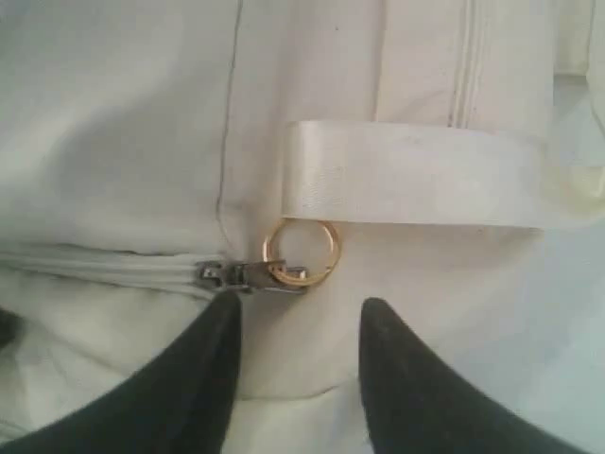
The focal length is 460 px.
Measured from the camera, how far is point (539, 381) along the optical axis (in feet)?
0.77

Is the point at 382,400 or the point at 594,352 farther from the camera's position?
the point at 594,352

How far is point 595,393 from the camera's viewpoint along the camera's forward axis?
23.3 cm

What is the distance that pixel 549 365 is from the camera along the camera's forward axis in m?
0.24

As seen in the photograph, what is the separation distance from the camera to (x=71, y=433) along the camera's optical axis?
0.06 meters

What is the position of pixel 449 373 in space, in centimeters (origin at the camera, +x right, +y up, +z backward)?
(2.7, -3.0, -8.4)

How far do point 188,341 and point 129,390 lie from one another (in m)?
0.02

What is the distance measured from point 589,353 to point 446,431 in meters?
0.21

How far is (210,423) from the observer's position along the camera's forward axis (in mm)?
88

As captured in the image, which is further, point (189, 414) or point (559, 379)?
point (559, 379)

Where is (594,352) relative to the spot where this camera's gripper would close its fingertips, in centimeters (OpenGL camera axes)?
(14.7, -4.1, -11.6)

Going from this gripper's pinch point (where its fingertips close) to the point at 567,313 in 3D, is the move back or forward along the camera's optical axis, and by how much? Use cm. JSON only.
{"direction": "forward", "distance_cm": 11.6}

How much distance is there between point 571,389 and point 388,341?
0.20 metres

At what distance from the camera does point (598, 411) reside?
23.2cm

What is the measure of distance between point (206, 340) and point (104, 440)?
0.106 ft

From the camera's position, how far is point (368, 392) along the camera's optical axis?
0.355ft

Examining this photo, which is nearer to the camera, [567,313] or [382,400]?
[382,400]

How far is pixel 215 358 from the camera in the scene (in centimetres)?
8.9

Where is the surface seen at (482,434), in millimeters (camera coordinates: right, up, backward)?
(25, -31, -65)

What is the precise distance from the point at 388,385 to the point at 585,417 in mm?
201

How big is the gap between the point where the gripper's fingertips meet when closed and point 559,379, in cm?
18.3

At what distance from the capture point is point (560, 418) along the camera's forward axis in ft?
0.77

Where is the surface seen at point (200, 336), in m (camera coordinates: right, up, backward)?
(-0.020, -0.025, -0.092)

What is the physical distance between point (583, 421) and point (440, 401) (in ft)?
0.69
